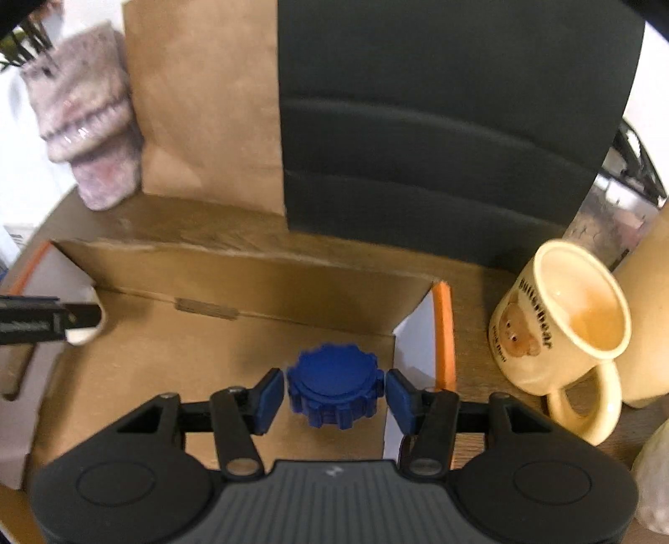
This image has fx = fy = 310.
<question>is the cardboard box at (234, 268) behind the blue gear knob at (335, 391) depth-wise
(A) No
(B) Yes</question>
<answer>(B) Yes</answer>
<question>Tell me the distance from the viewpoint to the spot at pixel (501, 250).
(A) 25 centimetres
(B) 53 centimetres</question>
<answer>(A) 25 centimetres</answer>
<question>camera to the yellow mug at (560, 322) distance pls
(A) 15 centimetres
(B) 25 centimetres</question>
<answer>(A) 15 centimetres</answer>
<question>which one closer to camera, the spot at pixel (419, 277) or the spot at pixel (174, 302)?
(A) the spot at pixel (174, 302)
(B) the spot at pixel (419, 277)</question>
<answer>(B) the spot at pixel (419, 277)</answer>
<question>Is the spot at pixel (498, 399) or is the spot at pixel (180, 384) the farther one from the camera?
(A) the spot at pixel (180, 384)
(B) the spot at pixel (498, 399)</question>
<answer>(A) the spot at pixel (180, 384)</answer>
<question>What's the range from the camera to the spot at pixel (353, 328)?
(A) 5 centimetres
(B) 22 centimetres
(C) 10 centimetres</question>
<answer>(B) 22 centimetres</answer>
<question>Depth of the spot at pixel (374, 196) from the viewer?
(A) 5 centimetres
(B) 2 centimetres
(C) 24 centimetres
(D) 11 centimetres</question>
<answer>(C) 24 centimetres</answer>
